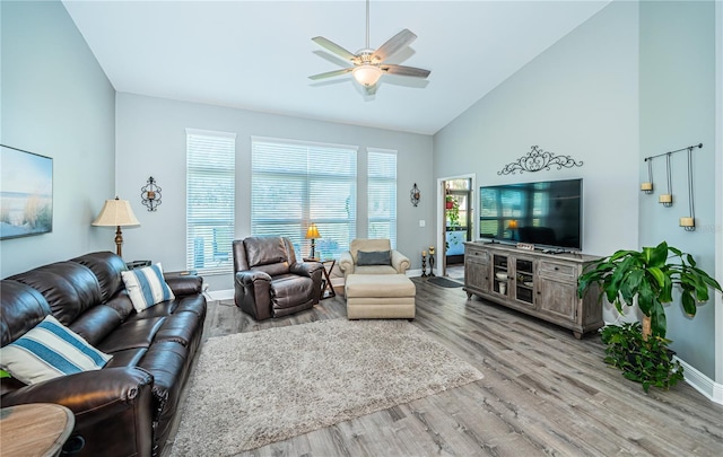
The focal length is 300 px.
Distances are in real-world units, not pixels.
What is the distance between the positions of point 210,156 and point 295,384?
3676 millimetres

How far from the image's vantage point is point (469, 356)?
9.41 ft

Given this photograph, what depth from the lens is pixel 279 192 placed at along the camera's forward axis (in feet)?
16.5

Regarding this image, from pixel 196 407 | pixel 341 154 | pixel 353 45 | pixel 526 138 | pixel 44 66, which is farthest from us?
pixel 341 154

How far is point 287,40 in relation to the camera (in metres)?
3.37

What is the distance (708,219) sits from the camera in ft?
7.64

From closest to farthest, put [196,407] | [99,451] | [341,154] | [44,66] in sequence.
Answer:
[99,451] < [196,407] < [44,66] < [341,154]

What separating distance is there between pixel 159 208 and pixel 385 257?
352 centimetres

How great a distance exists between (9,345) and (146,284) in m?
1.54

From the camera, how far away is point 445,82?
14.7 ft

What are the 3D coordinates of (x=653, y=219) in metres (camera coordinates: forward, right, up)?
(2.91, 2.86, 0.09)

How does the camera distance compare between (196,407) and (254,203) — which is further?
(254,203)

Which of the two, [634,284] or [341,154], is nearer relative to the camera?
[634,284]

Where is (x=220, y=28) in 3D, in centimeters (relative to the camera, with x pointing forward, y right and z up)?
(314, -149, 211)

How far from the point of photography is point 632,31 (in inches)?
122

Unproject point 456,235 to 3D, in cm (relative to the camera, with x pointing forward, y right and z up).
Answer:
(724, 232, -17)

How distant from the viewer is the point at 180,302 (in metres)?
3.05

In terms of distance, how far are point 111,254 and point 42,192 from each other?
2.75 ft

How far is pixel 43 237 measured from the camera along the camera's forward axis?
249cm

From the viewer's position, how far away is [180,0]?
110 inches

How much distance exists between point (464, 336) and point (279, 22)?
393cm

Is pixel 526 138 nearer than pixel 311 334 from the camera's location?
No

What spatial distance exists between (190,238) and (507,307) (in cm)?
475
